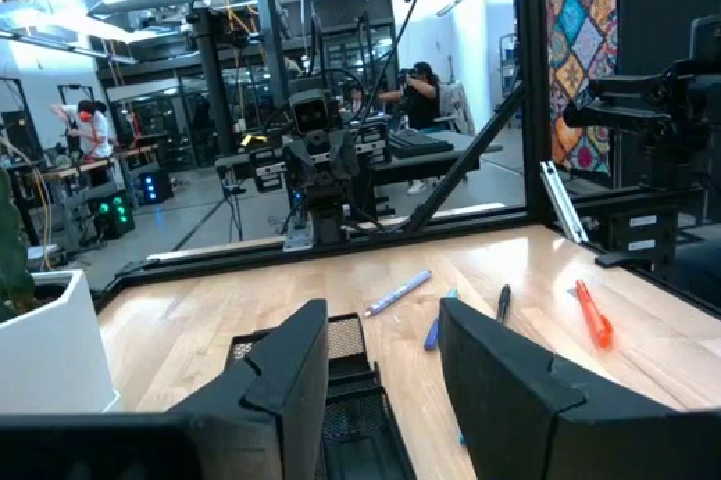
relative position of the orange pen wrt fingertips in gripper coords
I need it in centimeters. Number only. Use signs: + is left and up and forward.
(-24.3, -17.2, 28.6)
